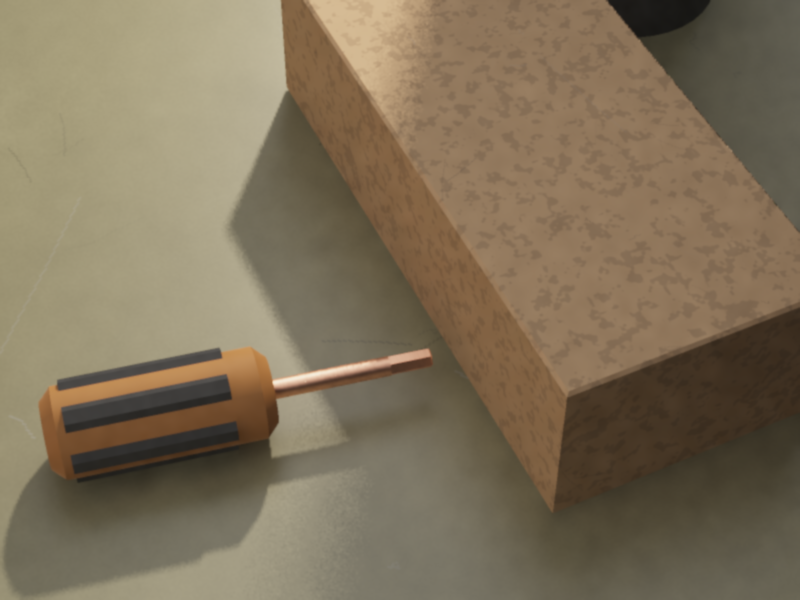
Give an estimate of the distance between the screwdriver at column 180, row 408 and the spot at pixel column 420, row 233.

7.2 centimetres

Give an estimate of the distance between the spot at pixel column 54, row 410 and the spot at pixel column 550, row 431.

10.9 centimetres

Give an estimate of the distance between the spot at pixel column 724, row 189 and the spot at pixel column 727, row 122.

8.3 centimetres

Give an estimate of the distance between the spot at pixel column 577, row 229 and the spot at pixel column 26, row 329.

13.9 centimetres

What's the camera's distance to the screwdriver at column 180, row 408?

39.0 centimetres

